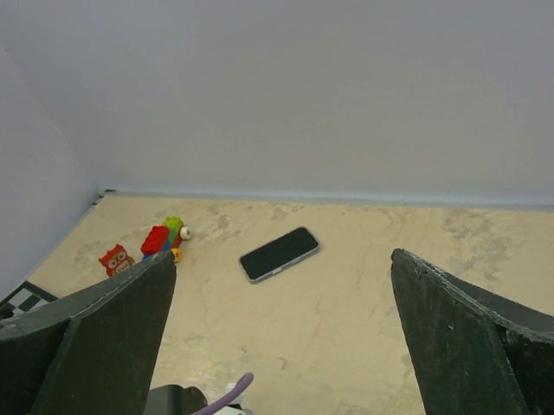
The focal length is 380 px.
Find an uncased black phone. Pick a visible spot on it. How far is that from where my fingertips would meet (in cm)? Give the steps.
Where the fingertips would meet: at (279, 279), depth ≈ 14.8 cm
Uncased black phone: at (280, 253), depth ≈ 71.6 cm
Forward = object depth − fingertip depth = 71.6 − 14.8 = 56.8 cm
Right of the fingertips ≈ -0.6 cm
Down from the fingertips ≈ 5.2 cm
Straight-line distance = √(forward² + right² + down²) = √(56.8² + (-0.6)² + 5.2²) = 57.0 cm
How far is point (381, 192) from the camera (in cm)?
79.3
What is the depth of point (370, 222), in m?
0.743
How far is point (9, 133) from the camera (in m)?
0.828
